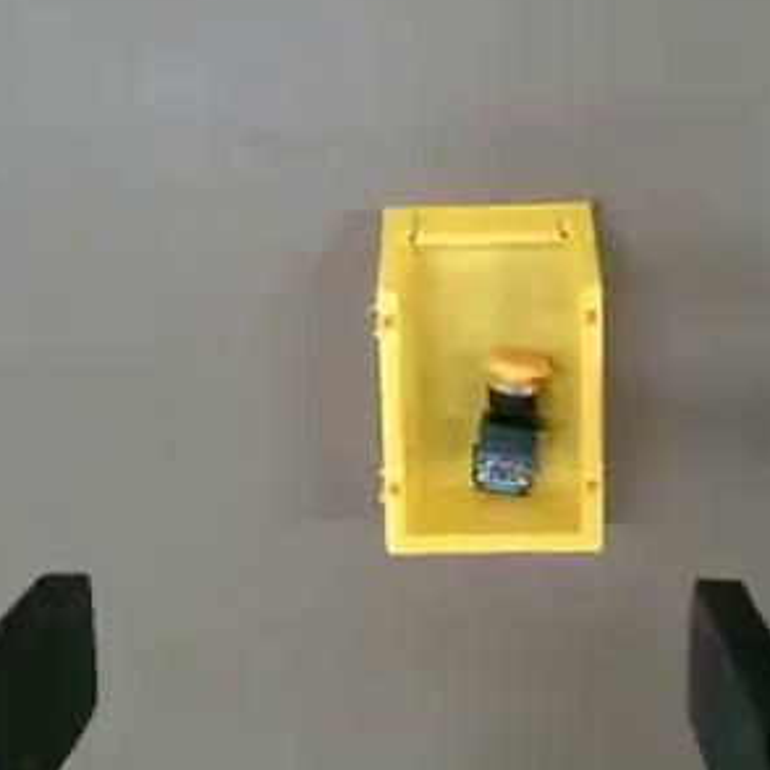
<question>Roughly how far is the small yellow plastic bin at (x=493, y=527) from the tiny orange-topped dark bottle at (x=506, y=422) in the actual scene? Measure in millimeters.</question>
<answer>61 millimeters</answer>
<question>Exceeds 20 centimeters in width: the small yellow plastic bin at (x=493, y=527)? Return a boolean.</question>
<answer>false</answer>
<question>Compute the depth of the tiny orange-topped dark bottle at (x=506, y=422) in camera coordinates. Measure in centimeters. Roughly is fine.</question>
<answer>It's roughly 58 centimeters from the lens.</answer>
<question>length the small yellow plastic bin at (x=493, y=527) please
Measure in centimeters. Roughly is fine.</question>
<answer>It comes to about 19 centimeters.</answer>
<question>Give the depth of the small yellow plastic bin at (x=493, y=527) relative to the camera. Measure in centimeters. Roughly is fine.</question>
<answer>Maybe 55 centimeters.</answer>
